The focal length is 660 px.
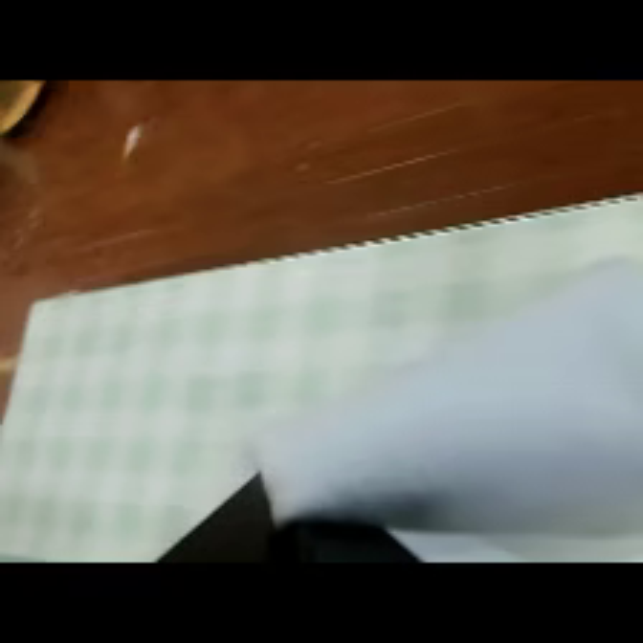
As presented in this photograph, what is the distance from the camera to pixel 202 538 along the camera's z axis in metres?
0.141

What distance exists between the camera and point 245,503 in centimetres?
16.4
